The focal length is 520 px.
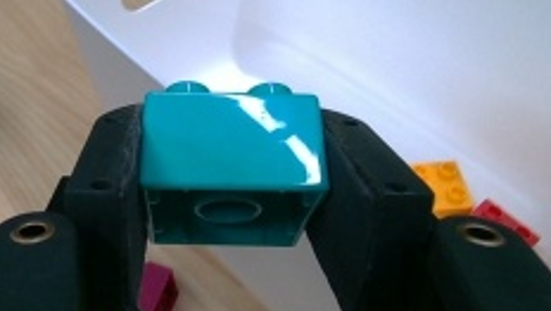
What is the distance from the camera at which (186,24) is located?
0.345 meters

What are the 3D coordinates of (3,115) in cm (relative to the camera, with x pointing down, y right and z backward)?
(-3.1, -21.1, -37.2)

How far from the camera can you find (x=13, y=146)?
13.92 inches

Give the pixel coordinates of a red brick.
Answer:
[504, 219]

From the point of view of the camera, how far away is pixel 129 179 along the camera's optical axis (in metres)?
0.077

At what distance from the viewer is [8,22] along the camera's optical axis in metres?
0.442

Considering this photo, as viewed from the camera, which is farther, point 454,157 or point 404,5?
point 454,157

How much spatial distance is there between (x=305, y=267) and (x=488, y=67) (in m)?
0.173

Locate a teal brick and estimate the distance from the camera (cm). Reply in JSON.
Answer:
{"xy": [229, 169], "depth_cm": 9.3}

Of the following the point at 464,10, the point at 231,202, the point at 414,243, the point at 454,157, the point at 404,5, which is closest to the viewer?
the point at 414,243

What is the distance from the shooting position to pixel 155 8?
1.038 ft

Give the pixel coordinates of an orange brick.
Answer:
[445, 188]

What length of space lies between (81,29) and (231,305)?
16.7 centimetres

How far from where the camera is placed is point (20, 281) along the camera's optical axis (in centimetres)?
5.7

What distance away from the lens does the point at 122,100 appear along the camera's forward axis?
24.9 cm

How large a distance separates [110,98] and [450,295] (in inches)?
9.24

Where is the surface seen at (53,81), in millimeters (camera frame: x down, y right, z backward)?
(-60, -180, -395)

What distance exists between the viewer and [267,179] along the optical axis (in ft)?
0.305

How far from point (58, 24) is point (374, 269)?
43.6 cm

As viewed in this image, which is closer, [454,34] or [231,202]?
[231,202]
